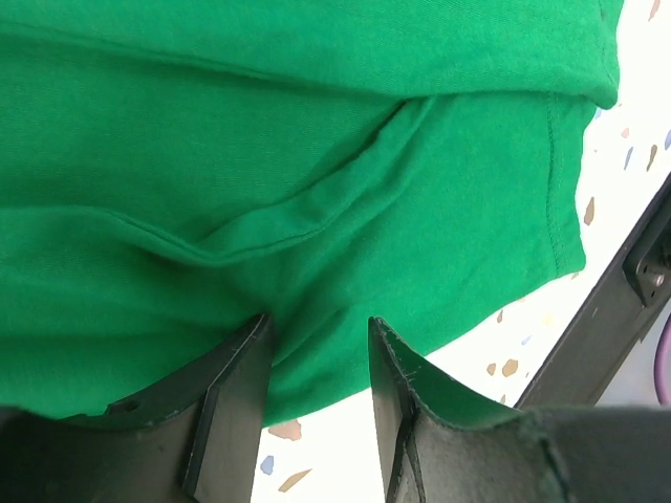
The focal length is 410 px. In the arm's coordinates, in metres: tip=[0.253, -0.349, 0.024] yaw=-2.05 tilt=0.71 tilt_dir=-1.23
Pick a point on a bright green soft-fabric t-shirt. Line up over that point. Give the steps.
Bright green soft-fabric t-shirt: at (325, 165)
Spot straight below the gripper: (304, 308)
Offset right in the image: about 0.010 m
Offset up in the image: about 0.055 m
Image right, in the arm's axes = (cos(yaw), sin(yaw)) = (cos(-2.05), sin(-2.05)) = (-0.461, -0.887)
Image up, in the arm's axes = (-sin(yaw), cos(yaw)) = (0.887, -0.461)
Move = offset right * image right + offset up * image up = 0.010 * (-0.461, -0.887) + 0.055 * (0.887, -0.461) = (0.044, -0.034) m
Goal = tip + move = (0.253, -0.349) + (0.044, -0.034) = (0.297, -0.383) m
Distance to move = sqrt(0.044^2 + (-0.034)^2) = 0.056 m
Lined up before the move (within 0.02 m)? 0.056 >= 0.02, so no
